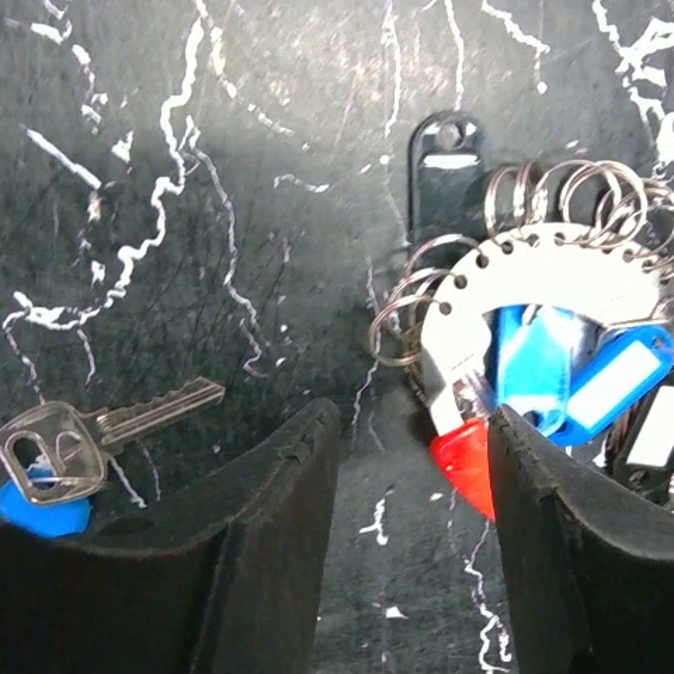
- The blue key @ [631, 364], length end to end?
- ~4.1cm
